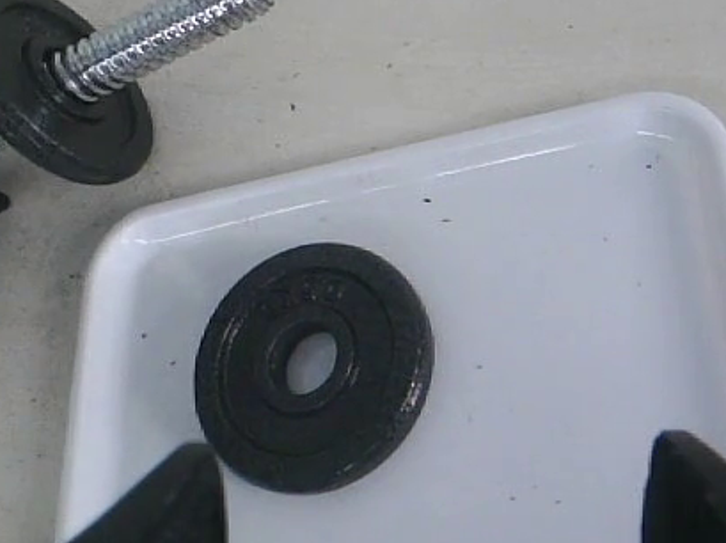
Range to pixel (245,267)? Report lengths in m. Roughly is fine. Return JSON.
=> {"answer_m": 0.36}
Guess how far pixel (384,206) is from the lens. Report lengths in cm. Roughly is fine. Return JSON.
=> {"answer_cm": 34}
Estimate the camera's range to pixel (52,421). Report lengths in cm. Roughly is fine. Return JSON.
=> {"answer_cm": 37}
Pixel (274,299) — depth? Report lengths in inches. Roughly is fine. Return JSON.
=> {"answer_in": 13}
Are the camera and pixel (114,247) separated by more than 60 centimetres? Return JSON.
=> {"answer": false}
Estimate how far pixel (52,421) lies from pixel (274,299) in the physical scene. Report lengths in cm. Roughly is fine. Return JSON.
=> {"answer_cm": 11}
